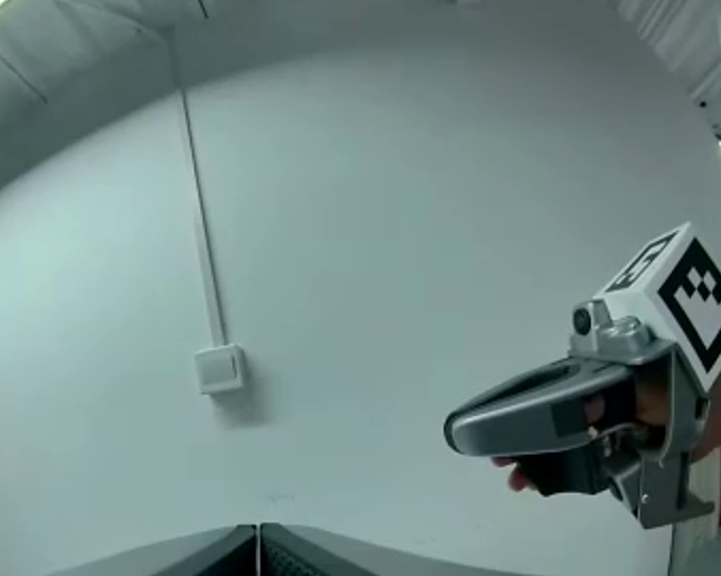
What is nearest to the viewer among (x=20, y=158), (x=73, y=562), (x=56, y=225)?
(x=73, y=562)

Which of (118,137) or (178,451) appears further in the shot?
(118,137)

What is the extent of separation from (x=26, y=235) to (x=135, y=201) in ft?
1.377

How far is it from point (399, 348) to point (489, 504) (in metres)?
0.359

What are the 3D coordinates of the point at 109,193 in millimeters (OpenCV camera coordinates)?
(-648, -303, 720)

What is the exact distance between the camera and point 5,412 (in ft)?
1.582

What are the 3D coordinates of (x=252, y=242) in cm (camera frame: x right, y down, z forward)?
(-22.8, -10.7, 68.9)

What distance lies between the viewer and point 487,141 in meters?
0.845

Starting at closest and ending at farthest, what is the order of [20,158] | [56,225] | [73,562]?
[73,562]
[56,225]
[20,158]

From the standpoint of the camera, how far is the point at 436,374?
2.065ft

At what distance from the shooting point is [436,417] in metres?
0.601

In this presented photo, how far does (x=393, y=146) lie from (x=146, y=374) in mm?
781

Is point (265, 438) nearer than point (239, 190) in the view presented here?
Yes

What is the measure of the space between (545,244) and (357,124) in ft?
1.690

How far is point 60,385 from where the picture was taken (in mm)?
533

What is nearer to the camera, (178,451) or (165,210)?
(178,451)

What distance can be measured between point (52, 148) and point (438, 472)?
4.830 ft

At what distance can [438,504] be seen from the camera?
0.545 m

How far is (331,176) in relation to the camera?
0.762 meters

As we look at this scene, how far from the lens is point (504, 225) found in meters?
0.762

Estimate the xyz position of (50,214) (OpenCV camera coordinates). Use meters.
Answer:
(-0.878, -0.287, 0.693)

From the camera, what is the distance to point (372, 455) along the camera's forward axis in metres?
0.564

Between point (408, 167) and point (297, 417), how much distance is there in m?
0.611
